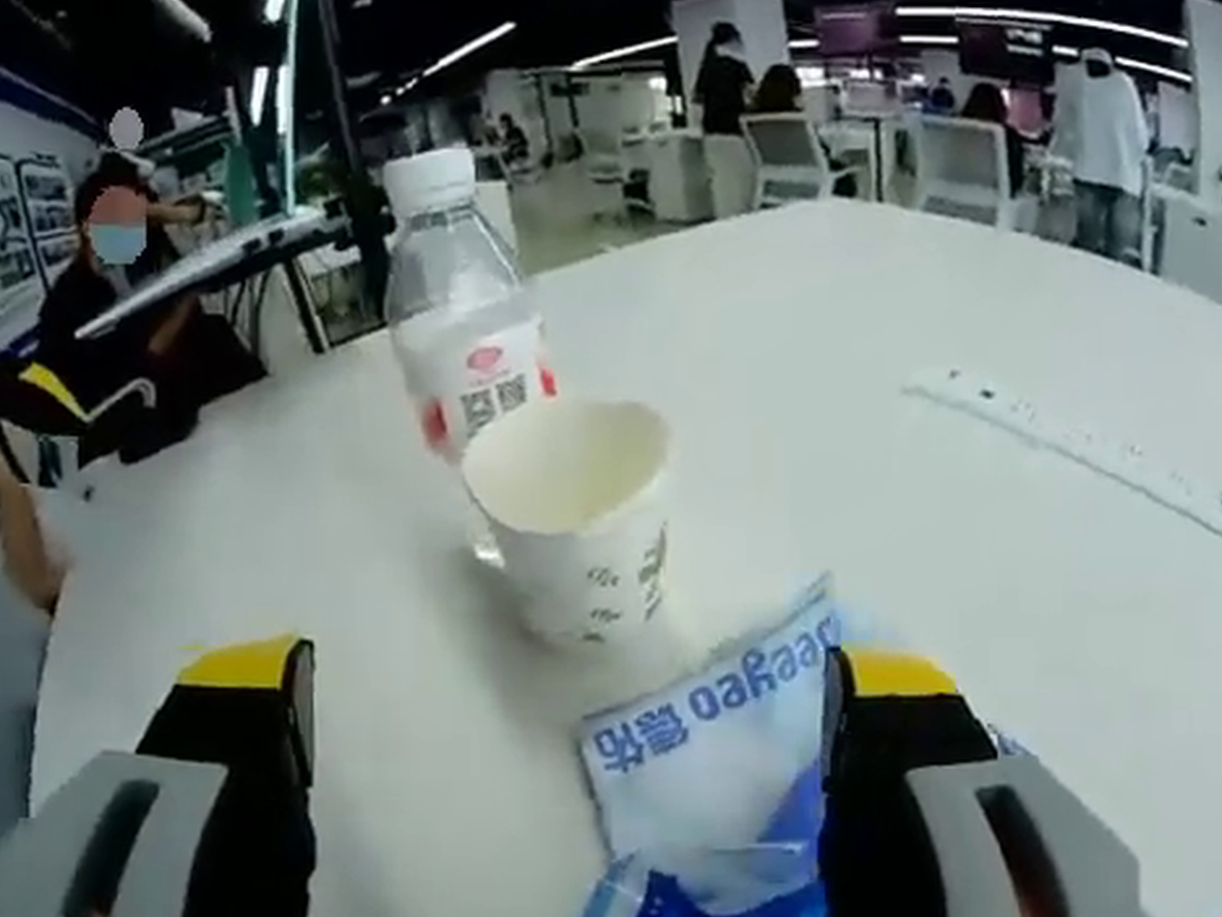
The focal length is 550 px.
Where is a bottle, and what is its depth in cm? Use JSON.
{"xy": [466, 322], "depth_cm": 18.7}
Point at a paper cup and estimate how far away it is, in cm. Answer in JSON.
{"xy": [565, 476], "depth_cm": 17.3}
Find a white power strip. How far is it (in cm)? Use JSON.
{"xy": [983, 401], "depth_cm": 27.8}
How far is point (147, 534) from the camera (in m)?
0.30
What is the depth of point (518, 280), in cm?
20.0
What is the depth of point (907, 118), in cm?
246.9
